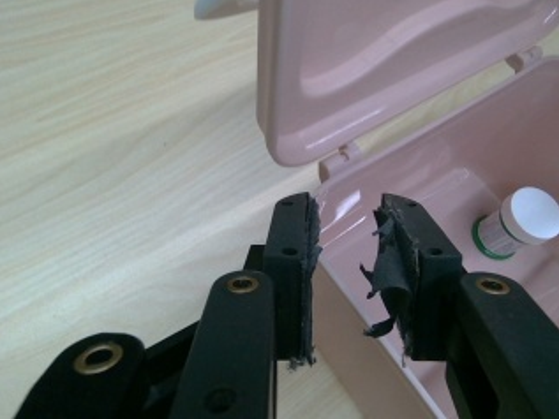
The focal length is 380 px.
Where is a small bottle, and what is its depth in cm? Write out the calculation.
Pixel: (524, 222)
Opposite edges: (477, 242), (556, 203)
Size in pixels = sqrt((556 - 477)**2 + (242 - 203)**2) = 88 px
Actual size ~ 6.3 cm
Distance = focal length * actual size / size in pixels = 380 * 6.3 / 88 = 27.2 cm
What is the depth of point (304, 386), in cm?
24.8
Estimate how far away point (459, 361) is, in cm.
7.4
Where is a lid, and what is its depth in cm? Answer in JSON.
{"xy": [362, 53], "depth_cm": 15.7}
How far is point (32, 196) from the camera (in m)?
0.27
